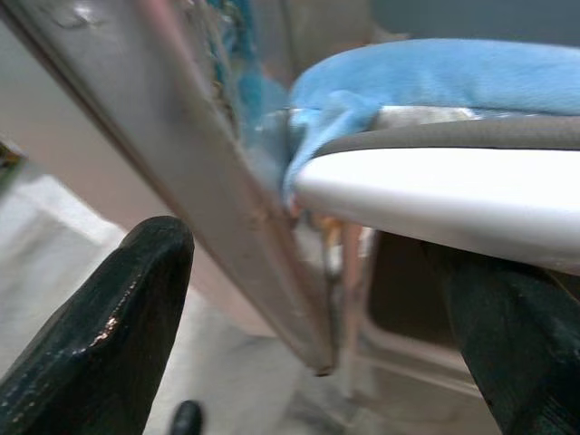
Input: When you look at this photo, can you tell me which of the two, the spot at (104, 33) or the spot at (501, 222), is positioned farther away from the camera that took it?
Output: the spot at (104, 33)
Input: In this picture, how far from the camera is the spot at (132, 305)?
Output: approx. 6.4cm
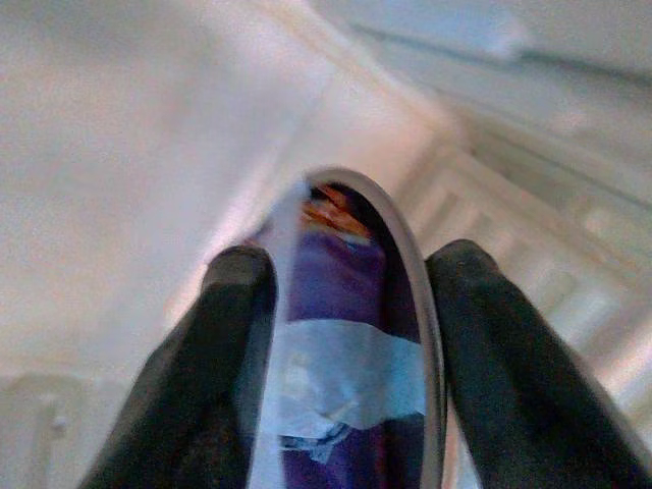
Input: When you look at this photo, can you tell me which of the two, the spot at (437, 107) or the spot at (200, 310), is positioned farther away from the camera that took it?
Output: the spot at (437, 107)
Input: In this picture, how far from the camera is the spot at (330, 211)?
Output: approx. 11.9cm
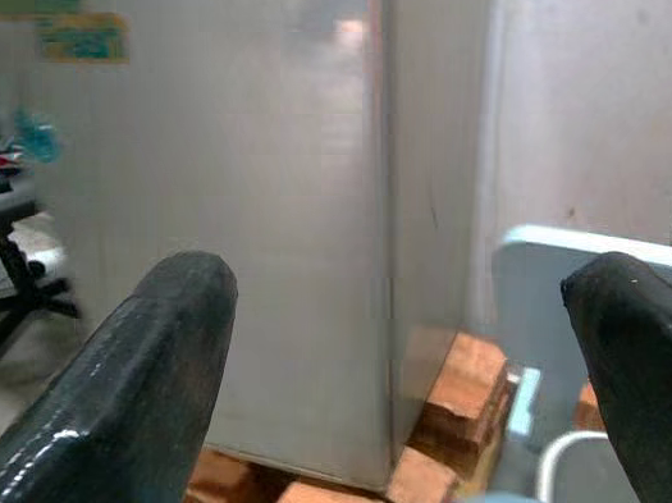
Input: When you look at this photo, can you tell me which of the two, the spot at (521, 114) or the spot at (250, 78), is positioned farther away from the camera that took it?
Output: the spot at (521, 114)
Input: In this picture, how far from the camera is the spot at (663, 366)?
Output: approx. 6.9cm
